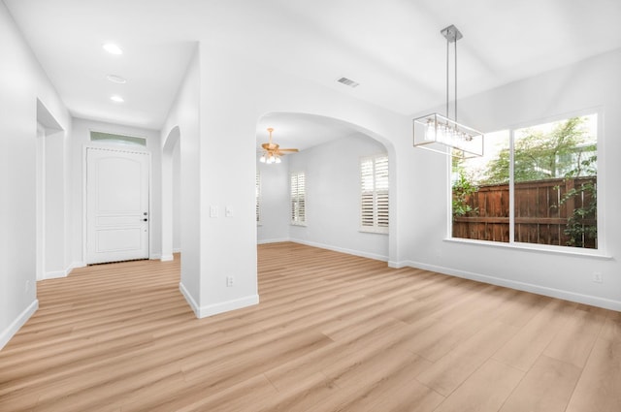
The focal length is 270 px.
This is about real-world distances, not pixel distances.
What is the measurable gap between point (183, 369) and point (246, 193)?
1.83 m

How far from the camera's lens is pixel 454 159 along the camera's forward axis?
4605 millimetres

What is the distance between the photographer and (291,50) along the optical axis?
3049 mm

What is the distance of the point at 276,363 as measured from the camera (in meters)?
2.03

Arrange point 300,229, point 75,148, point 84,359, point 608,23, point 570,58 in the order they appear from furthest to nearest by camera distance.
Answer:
1. point 300,229
2. point 75,148
3. point 570,58
4. point 608,23
5. point 84,359

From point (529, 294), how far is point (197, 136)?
15.1ft

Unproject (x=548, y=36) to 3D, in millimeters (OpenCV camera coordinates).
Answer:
(2518, -1795, 2834)

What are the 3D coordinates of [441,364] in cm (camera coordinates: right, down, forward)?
(97, 118, 200)

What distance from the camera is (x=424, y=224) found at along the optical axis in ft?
16.3

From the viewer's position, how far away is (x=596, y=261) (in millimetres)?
3156

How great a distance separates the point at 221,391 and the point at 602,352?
2947 mm

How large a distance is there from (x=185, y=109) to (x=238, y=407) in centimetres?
330

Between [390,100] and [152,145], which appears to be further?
[152,145]

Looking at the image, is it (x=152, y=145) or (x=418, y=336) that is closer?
(x=418, y=336)

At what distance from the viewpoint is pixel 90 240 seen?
538 cm

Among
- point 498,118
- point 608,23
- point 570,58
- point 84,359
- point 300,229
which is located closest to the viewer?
point 84,359

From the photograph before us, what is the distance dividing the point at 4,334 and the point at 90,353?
85 cm

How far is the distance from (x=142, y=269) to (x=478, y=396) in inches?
210

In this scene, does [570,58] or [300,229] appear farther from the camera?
[300,229]

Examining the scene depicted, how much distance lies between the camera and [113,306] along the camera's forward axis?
3.19 metres

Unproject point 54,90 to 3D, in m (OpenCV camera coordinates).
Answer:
(-3.76, -1.70, 3.95)

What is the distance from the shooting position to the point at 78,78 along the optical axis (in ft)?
11.9

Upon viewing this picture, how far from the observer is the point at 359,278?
4.35 metres
